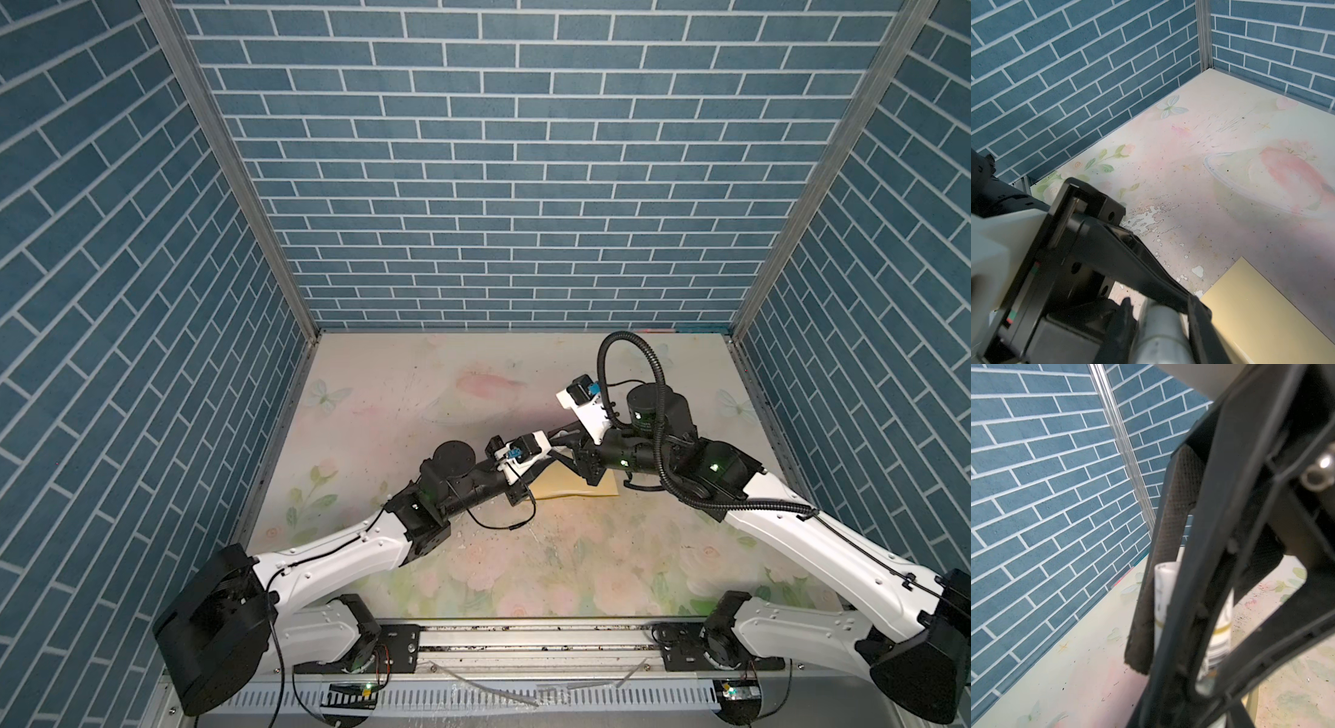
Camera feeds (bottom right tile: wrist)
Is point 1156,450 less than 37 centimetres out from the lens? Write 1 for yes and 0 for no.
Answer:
0
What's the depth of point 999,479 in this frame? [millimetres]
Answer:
521
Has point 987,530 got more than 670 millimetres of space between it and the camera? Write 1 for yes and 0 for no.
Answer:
0
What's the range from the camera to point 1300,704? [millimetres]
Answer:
235
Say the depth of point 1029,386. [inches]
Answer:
22.6
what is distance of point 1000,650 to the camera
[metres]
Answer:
0.509
